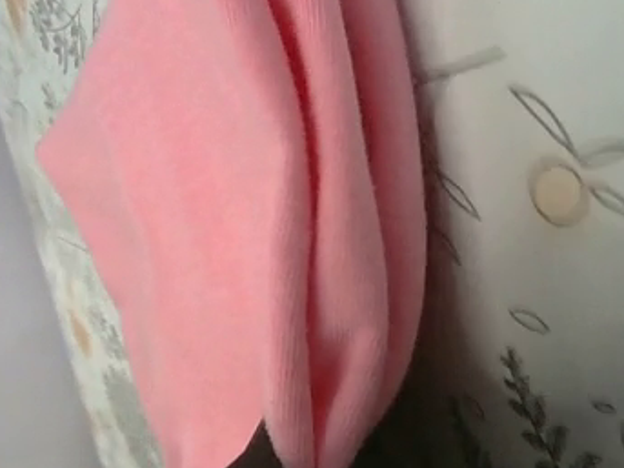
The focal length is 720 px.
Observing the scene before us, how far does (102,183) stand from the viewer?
21.9cm

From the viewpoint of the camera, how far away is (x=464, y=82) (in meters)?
0.097

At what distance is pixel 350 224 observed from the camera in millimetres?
99

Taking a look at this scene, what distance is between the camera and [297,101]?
0.103m

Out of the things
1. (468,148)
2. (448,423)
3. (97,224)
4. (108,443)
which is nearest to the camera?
(468,148)

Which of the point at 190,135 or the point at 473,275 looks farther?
the point at 190,135

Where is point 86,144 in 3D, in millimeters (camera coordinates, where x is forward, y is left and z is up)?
(221, 68, 26)

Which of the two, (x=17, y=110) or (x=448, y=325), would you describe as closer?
(x=448, y=325)

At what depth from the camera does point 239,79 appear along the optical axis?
10.6 cm

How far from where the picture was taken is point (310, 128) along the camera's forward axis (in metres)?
0.102

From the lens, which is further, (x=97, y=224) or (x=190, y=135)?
(x=97, y=224)

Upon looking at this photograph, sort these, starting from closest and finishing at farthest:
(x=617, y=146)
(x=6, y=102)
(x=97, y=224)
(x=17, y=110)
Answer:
1. (x=617, y=146)
2. (x=97, y=224)
3. (x=17, y=110)
4. (x=6, y=102)

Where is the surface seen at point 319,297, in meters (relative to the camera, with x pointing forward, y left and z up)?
(0.101, -0.001, -0.009)

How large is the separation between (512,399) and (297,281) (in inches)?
1.43

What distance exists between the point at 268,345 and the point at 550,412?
0.041 metres

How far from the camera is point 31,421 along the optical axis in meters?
0.728

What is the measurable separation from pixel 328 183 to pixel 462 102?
0.021 meters

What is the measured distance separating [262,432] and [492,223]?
0.168 feet

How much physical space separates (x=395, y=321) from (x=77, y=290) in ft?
1.425

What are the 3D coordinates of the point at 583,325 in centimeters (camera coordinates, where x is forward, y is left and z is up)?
(8.7, -3.4, -1.1)

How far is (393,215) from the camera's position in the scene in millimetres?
103

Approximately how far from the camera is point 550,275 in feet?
0.298
